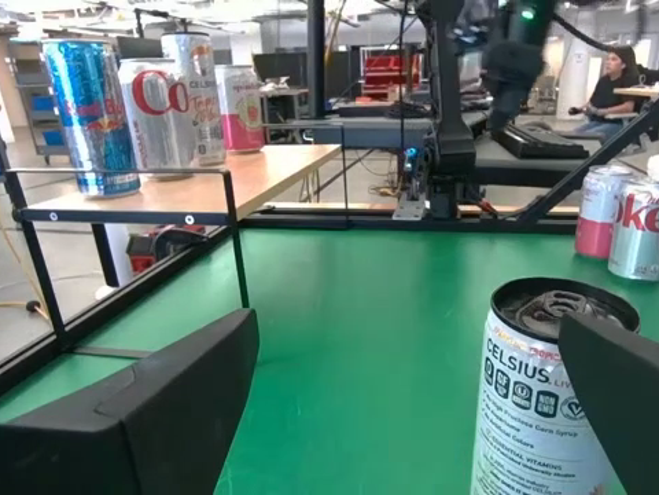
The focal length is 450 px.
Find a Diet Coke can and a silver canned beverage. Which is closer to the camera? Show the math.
Diet Coke can: pixel (651, 200), depth ~ 51.2 cm
Silver canned beverage: pixel (151, 80), depth ~ 43.5 cm
Comparison: 43.5 < 51.2
Answer: silver canned beverage
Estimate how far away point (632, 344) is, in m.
0.086
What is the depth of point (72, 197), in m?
0.410
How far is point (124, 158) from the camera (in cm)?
41.4
